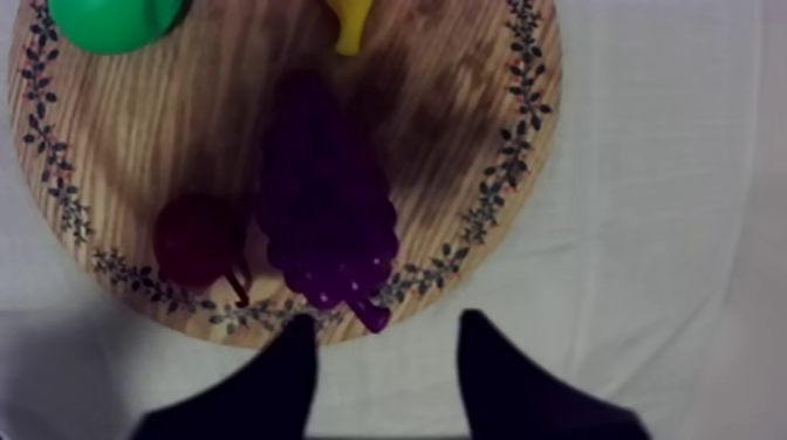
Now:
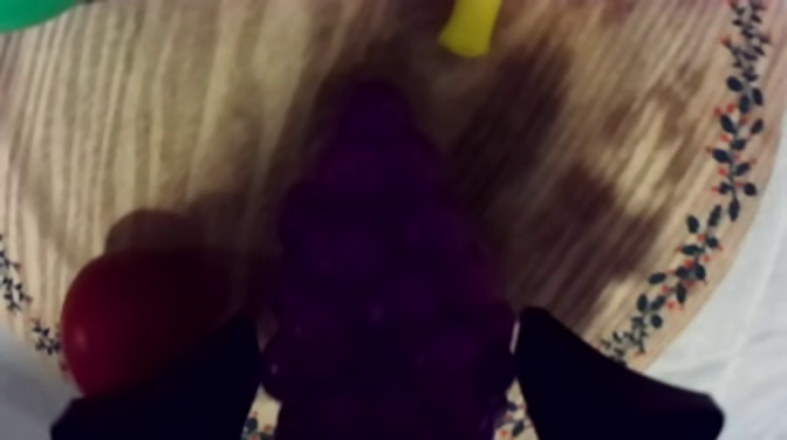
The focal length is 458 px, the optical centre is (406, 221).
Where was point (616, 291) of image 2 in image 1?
[463, 180]
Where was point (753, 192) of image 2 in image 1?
[548, 110]
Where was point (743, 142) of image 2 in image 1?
[531, 80]
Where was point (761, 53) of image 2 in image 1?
[535, 25]
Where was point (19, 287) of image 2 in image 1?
[86, 224]
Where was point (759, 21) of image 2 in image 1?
[530, 7]
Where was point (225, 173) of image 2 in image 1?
[228, 132]
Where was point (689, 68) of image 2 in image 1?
[482, 43]
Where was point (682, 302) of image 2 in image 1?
[514, 186]
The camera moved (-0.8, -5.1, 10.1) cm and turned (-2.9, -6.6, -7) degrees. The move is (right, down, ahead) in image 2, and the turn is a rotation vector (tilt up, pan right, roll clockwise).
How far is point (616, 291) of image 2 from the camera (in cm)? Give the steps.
Same point in image 1: (463, 180)
Lens distortion: too large to triangulate
Estimated depth ≈ 13.9 cm
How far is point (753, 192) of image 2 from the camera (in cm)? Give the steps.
Same point in image 1: (548, 110)
Lens distortion: too large to triangulate
Estimated depth ≈ 12.6 cm
